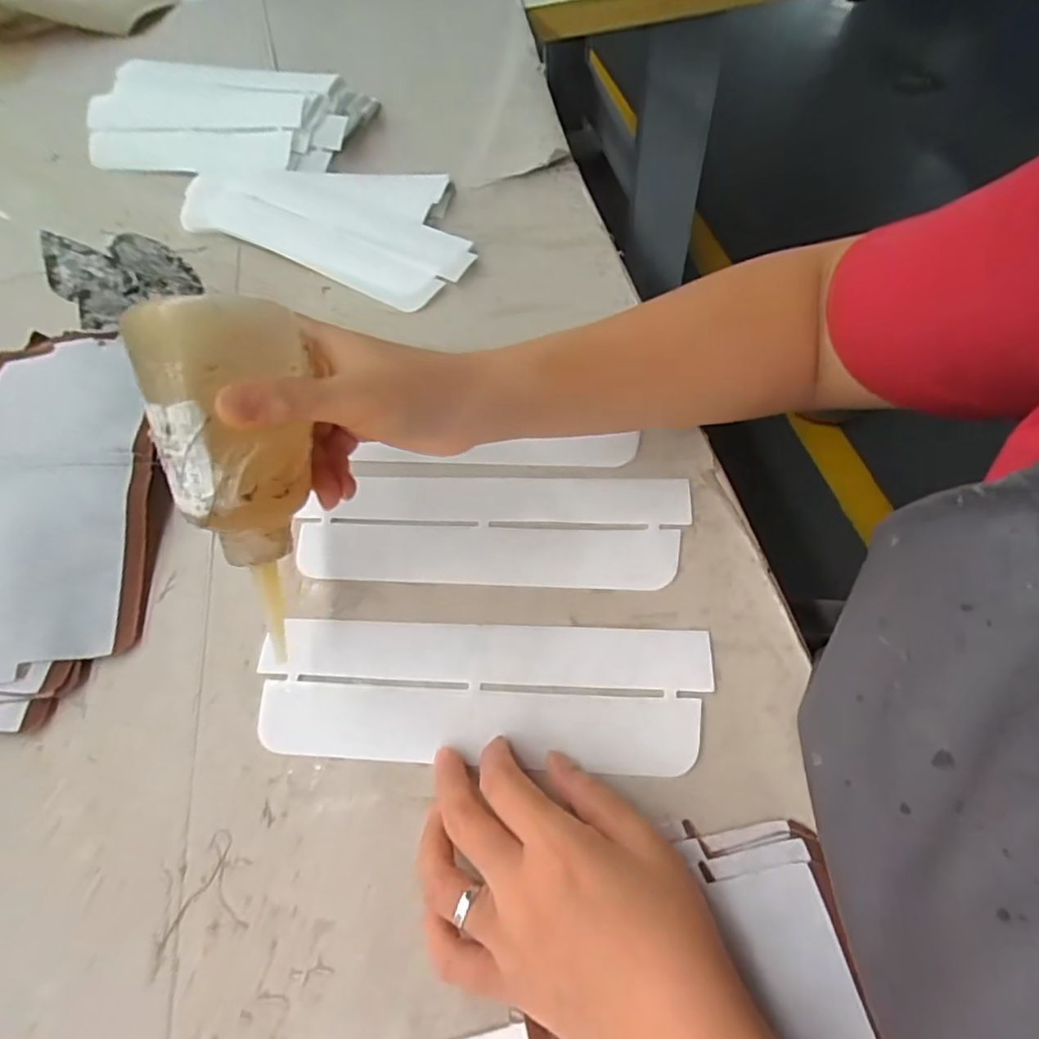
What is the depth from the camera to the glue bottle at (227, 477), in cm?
26.2
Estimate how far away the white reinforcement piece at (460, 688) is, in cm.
30.4
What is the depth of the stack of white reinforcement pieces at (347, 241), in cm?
50.4
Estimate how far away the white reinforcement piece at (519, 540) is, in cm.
35.0
